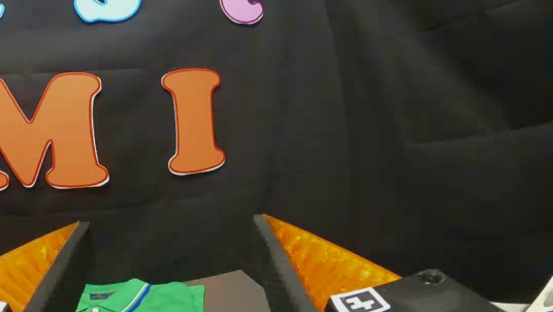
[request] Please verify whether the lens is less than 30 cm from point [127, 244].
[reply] No
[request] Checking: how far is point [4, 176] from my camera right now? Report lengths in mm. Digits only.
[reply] 524
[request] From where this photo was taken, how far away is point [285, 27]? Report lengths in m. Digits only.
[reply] 1.029
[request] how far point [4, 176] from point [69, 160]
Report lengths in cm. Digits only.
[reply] 15.5
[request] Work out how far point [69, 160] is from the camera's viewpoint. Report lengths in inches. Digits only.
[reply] 24.3
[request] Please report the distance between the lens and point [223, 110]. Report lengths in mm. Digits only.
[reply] 886
